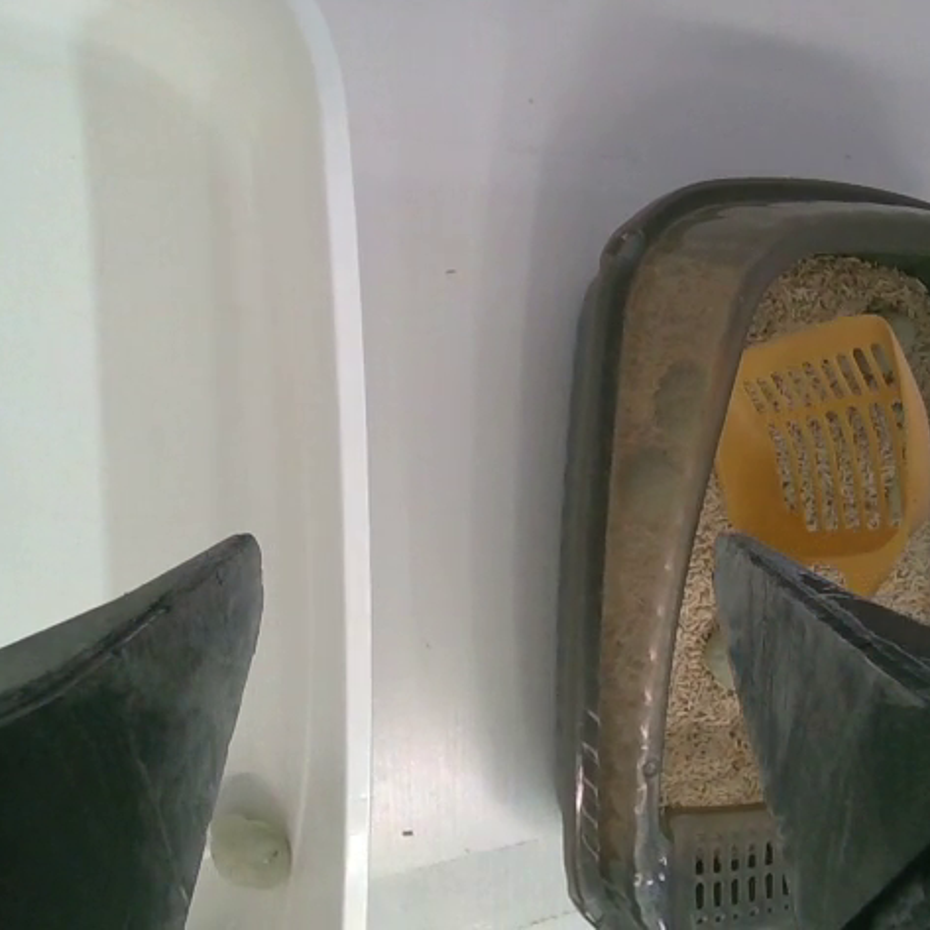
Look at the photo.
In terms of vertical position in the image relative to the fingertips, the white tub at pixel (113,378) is further up.
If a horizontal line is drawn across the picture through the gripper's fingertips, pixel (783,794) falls below it.
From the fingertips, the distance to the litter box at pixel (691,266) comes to 18 cm.
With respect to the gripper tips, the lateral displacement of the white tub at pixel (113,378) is 15 cm to the left.
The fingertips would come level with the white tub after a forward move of 13 cm.
